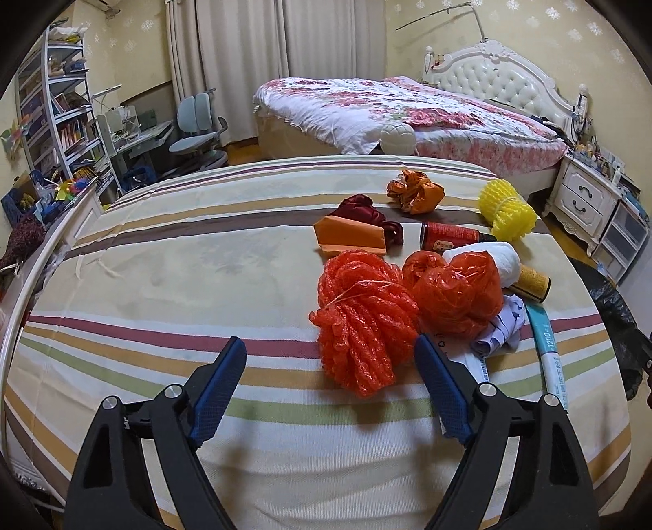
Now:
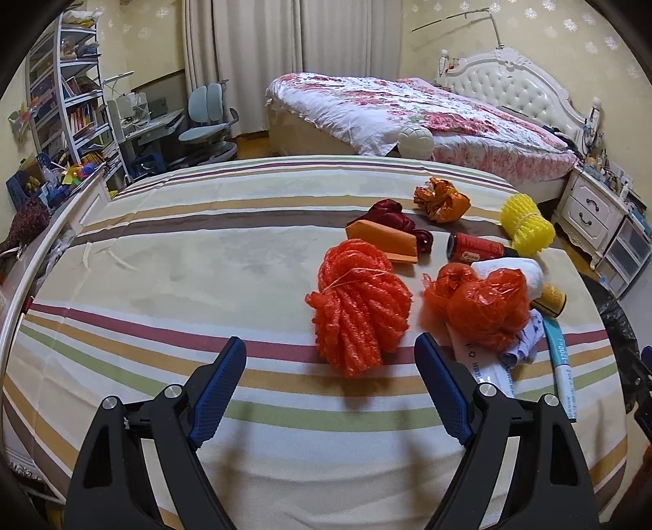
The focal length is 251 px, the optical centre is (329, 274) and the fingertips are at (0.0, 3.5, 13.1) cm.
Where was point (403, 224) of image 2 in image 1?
[371, 218]
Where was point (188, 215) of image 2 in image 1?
[171, 223]
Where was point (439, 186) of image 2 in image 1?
[411, 177]
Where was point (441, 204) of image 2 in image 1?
[415, 195]
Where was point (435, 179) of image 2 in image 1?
[407, 171]
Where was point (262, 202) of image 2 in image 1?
[239, 206]
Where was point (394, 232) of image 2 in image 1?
[362, 225]
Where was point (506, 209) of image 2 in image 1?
[484, 196]
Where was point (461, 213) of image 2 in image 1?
[435, 203]
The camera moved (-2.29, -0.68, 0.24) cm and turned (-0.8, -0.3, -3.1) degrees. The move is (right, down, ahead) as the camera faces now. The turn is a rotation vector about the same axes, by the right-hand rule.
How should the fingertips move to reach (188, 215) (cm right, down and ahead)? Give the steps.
Same point in image 1: (171, 223)
Lens distortion: too large to triangulate
Depth ≈ 26.2 cm
Right of the camera ≈ -17.1 cm
Down from the camera ≈ -7.1 cm
Offset = (right, down, depth) - fingertips = (-17.1, -7.1, 26.2) - (0.0, 3.5, 13.1) = (-17.1, -10.6, 13.1) cm
Would the fingertips close on that exact spot? no
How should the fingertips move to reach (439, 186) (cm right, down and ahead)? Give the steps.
Same point in image 1: (411, 177)
Lens distortion: too large to triangulate
Depth ≈ 22.8 cm
Right of the camera ≈ 11.3 cm
Down from the camera ≈ -9.0 cm
Offset = (right, down, depth) - fingertips = (11.3, -9.0, 22.8) - (0.0, 3.5, 13.1) = (11.3, -12.5, 9.7) cm
Would the fingertips close on that exact spot? no
